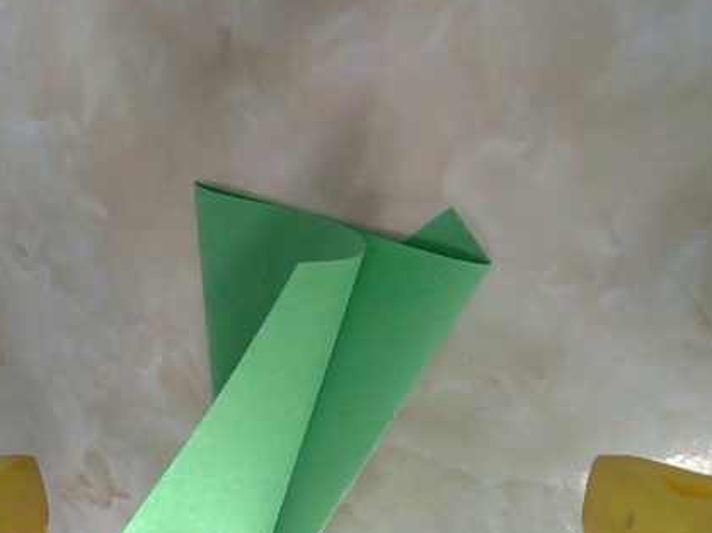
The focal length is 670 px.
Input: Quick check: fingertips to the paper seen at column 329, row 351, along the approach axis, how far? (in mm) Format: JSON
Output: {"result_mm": 61}
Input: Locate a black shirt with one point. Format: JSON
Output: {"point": null}
